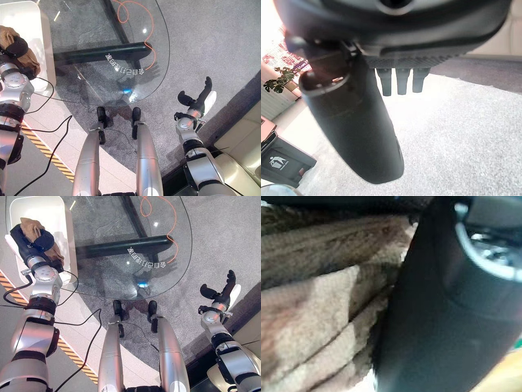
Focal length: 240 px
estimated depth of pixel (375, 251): 76 mm
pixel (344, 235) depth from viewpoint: 69 mm
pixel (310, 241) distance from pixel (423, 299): 34 mm
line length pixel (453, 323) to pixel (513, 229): 24 mm
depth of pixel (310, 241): 63 mm
